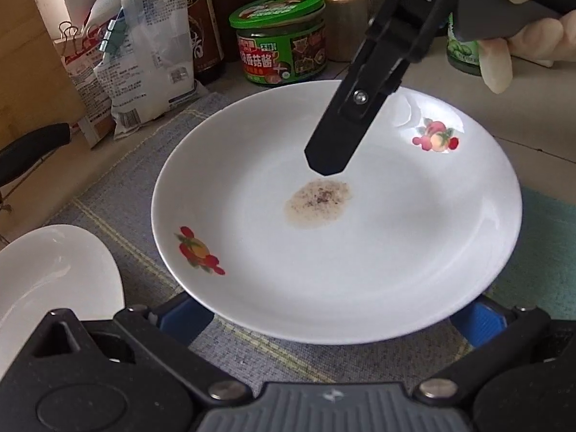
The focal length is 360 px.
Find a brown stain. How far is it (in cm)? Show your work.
Position in the image: (319, 203)
Opposite edges: (285, 213), (350, 191)
Size in the image = √((350 − 285)² + (213 − 191)²) = 69 px
True size ≈ 3.6 cm
Depth = focal length × true size / size in the image = 360 × 3.6 / 69 = 18.8 cm
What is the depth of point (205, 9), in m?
0.33
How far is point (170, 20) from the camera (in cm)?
30.0
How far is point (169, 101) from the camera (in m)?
0.33
